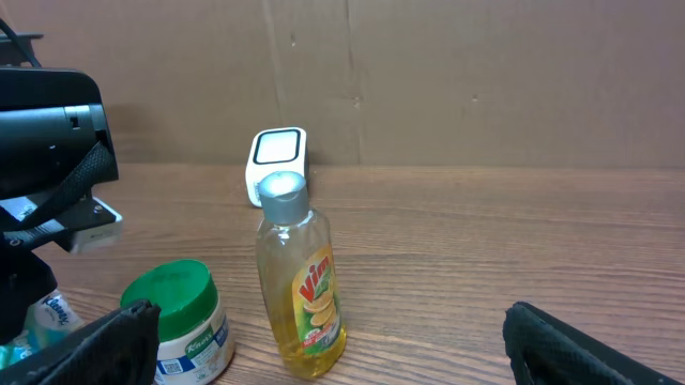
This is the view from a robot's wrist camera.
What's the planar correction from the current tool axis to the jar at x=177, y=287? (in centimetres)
12.0 cm left / 9.8 cm down
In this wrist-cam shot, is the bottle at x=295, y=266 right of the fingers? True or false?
False
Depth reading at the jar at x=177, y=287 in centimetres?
Approximately 25.4 cm
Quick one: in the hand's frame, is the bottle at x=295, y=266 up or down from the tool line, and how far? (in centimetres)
6.6 cm down
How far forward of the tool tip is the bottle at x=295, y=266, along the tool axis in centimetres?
Approximately 11.2 cm
